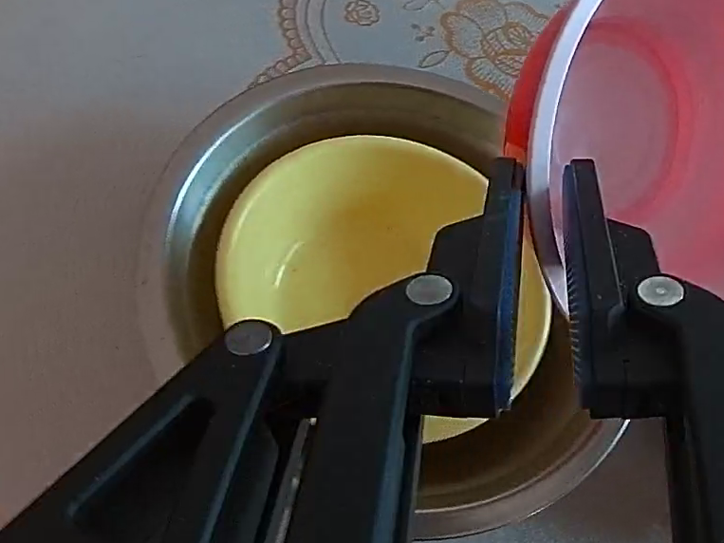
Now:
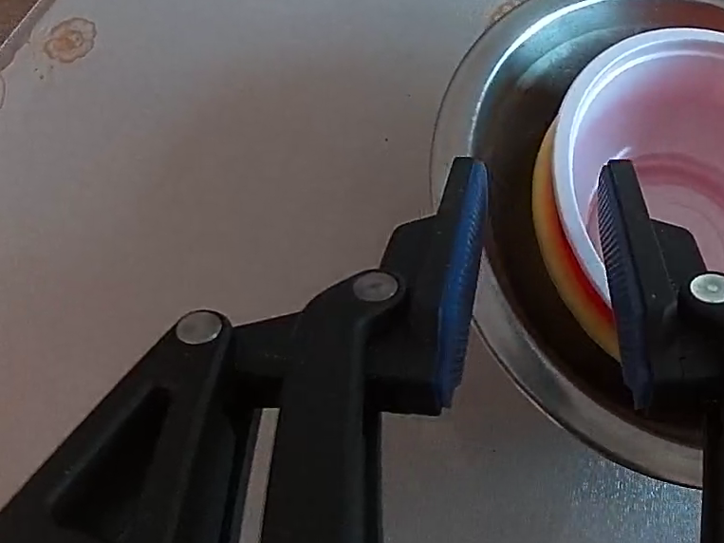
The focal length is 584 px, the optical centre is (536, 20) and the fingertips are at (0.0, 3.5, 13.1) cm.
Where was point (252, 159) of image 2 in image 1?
[44, 223]
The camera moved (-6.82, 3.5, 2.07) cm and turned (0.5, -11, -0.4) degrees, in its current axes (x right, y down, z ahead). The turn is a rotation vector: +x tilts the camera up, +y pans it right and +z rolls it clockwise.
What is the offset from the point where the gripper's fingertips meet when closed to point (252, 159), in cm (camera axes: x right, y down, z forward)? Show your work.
Match in image 1: (44, 223)
Lens distortion: too large to triangulate
Depth ≈ 17.9 cm
Right of the camera ≈ -9.7 cm
Down from the camera ≈ 4.8 cm
From the fingertips = (right, down, depth) - fingertips = (-9.7, 4.8, 17.9) - (0.0, 3.5, 13.1) = (-9.7, 1.3, 4.8) cm
Would closing now pinch that exact spot? no
